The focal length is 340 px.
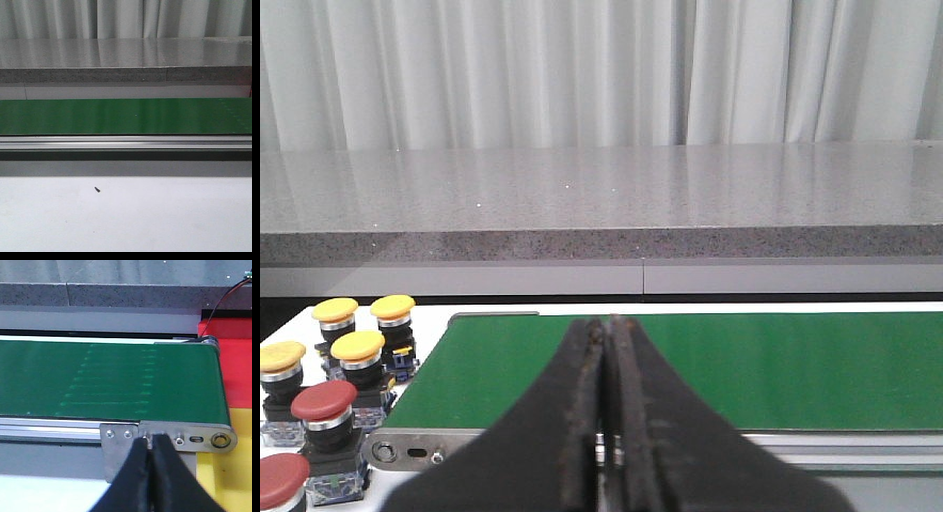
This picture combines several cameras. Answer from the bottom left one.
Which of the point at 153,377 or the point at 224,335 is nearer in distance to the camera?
the point at 153,377

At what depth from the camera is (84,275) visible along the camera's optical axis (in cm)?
59.4

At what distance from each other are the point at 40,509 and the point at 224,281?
42.4 centimetres

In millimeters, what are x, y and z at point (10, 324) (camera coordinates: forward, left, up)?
(630, 207, 111)

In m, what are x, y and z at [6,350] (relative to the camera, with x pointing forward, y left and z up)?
(0.419, 0.141, 0.042)

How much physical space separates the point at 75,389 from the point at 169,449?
247mm

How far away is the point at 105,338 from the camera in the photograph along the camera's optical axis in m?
0.607

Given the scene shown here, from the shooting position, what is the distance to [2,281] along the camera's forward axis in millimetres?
577

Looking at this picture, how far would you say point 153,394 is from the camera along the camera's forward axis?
325 mm

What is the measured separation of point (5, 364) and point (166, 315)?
0.285 m

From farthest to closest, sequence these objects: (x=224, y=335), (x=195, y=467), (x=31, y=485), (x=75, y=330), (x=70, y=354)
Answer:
(x=75, y=330) > (x=224, y=335) > (x=70, y=354) > (x=31, y=485) > (x=195, y=467)

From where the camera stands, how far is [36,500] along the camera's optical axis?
31.9cm

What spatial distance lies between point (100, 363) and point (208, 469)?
0.535 ft

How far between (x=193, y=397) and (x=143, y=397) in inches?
1.82

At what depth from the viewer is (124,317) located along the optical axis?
586 mm

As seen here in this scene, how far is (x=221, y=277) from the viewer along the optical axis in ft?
1.840

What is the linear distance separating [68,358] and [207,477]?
20.3 cm

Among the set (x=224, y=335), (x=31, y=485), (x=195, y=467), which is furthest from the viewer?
(x=224, y=335)

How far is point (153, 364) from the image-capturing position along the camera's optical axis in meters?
0.375

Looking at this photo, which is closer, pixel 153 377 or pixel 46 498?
pixel 46 498

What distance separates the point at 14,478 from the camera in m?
0.345

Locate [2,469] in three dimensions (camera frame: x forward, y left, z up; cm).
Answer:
(35.3, 12.0, -8.1)

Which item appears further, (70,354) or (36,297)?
(36,297)
